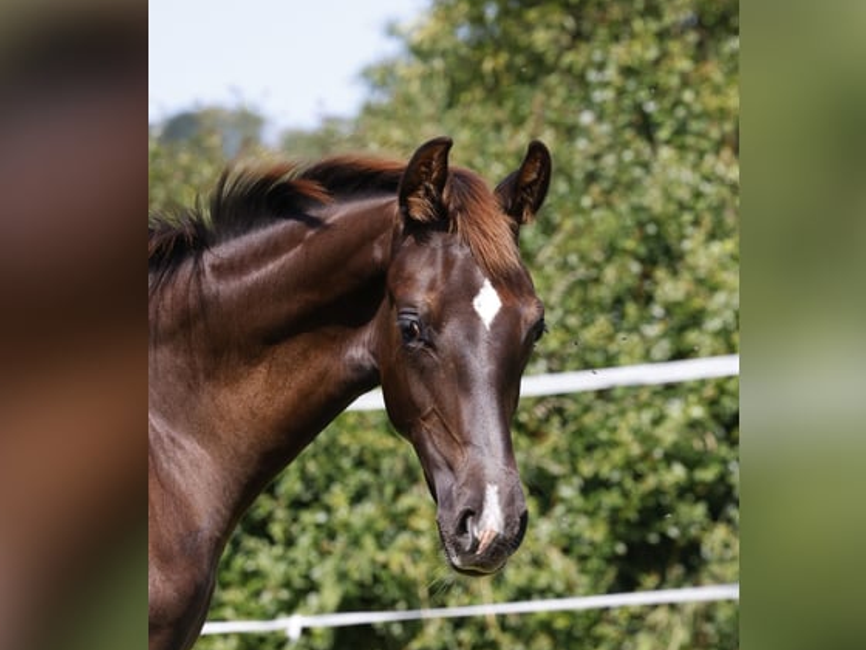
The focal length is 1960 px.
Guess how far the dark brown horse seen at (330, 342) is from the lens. 223.5 centimeters
